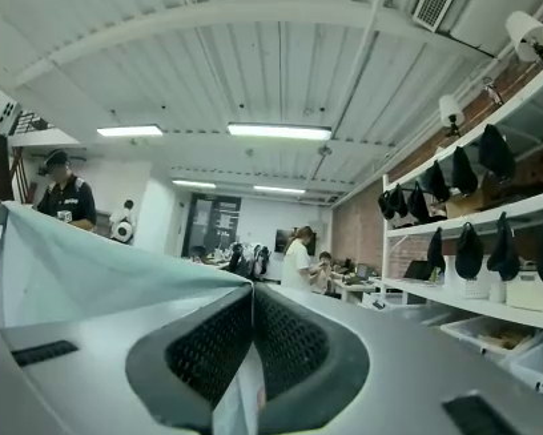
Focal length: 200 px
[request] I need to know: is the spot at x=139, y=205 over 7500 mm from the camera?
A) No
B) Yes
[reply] A)
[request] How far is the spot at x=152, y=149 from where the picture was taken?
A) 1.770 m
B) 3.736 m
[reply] B)
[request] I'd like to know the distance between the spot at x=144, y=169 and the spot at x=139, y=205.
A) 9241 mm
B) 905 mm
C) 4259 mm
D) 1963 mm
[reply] B)
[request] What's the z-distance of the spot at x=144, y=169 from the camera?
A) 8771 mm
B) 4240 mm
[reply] B)
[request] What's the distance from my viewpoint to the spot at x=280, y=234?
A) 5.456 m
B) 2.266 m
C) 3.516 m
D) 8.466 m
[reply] A)
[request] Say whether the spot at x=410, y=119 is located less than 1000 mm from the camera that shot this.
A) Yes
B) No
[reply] B)
